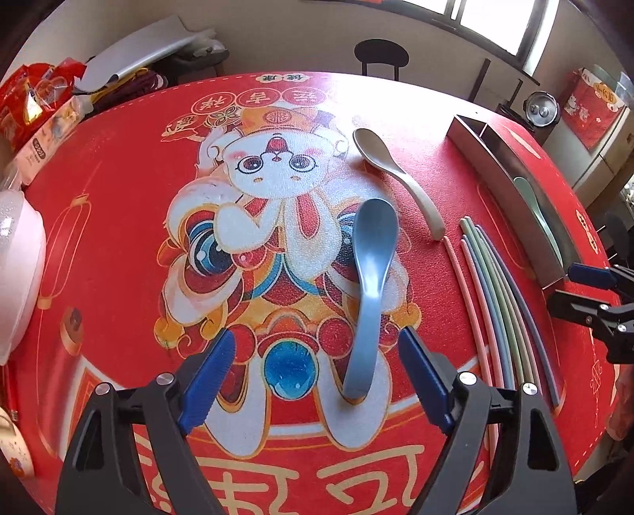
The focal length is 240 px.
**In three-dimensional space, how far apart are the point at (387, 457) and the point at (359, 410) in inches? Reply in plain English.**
Going straight from the point at (387, 457) to the point at (359, 410) covers 1.7 inches.

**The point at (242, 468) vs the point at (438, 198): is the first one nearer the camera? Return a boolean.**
true

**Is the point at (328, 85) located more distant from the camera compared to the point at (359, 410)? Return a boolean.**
true

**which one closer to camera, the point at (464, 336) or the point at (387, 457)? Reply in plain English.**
Looking at the point at (464, 336) and the point at (387, 457), the camera sits closer to the point at (387, 457).

